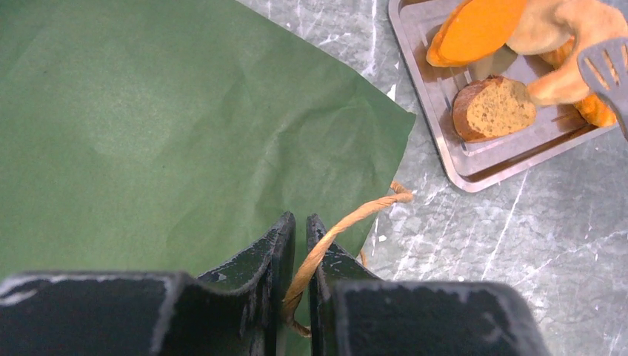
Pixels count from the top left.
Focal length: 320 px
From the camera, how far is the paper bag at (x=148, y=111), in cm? 28.8 centimetres
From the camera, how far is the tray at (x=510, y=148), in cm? 40.9 centimetres
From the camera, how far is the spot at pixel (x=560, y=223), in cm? 42.1 centimetres
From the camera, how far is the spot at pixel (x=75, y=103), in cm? 27.2 centimetres
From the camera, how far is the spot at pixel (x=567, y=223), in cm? 42.5 centimetres
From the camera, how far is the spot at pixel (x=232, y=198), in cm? 30.0 centimetres
